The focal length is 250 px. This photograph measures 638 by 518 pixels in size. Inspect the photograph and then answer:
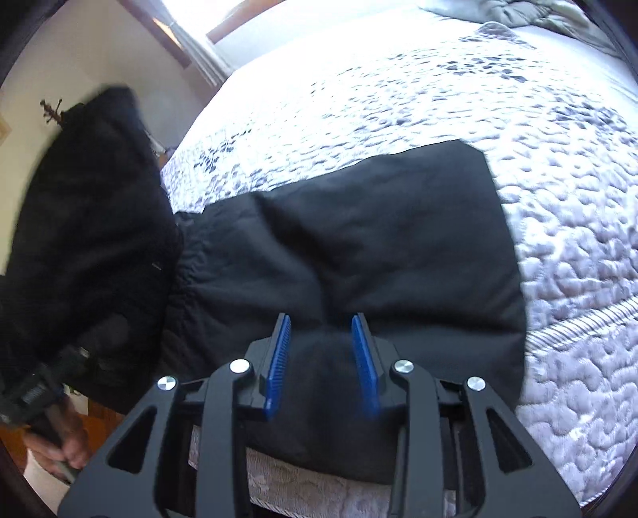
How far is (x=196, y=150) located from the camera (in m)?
0.729

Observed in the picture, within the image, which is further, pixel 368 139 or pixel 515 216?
pixel 368 139

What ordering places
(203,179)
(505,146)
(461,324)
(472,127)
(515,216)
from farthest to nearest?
(203,179) → (472,127) → (505,146) → (515,216) → (461,324)

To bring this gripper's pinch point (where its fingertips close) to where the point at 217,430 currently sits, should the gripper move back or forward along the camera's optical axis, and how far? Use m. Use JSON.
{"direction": "back", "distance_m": 0.084}

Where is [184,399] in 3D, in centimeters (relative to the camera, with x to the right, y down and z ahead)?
(-4.4, 4.5, 6.1)

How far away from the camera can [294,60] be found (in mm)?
744

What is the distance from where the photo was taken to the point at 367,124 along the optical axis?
0.961 feet

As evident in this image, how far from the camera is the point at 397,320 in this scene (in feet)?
0.437

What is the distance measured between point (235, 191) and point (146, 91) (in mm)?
2448

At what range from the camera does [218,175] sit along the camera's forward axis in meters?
0.478

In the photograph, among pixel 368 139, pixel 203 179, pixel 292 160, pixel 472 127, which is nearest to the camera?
pixel 472 127

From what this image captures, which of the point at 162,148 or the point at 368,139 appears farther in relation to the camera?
the point at 162,148

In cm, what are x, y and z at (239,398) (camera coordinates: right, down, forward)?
(-2.5, 4.2, 6.3)

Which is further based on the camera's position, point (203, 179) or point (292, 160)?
point (203, 179)

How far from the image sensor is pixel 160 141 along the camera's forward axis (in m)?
2.031

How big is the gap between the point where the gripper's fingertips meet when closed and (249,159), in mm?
407

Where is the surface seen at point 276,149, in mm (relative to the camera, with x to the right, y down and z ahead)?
(-78, -196, 392)

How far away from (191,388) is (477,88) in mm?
412

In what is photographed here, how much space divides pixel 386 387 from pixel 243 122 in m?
0.740

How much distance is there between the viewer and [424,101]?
257 mm

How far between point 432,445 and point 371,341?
0.166 feet

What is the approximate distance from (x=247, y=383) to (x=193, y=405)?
0.066 feet

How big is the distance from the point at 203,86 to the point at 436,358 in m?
2.543

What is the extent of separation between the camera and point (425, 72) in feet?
0.978

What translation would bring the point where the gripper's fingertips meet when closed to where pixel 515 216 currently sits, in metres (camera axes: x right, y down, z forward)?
(0.152, -0.072, 0.015)

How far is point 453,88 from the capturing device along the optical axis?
24.3cm

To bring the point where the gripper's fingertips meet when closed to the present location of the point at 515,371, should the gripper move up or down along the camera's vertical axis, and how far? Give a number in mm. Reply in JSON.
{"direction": "down", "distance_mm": 22}
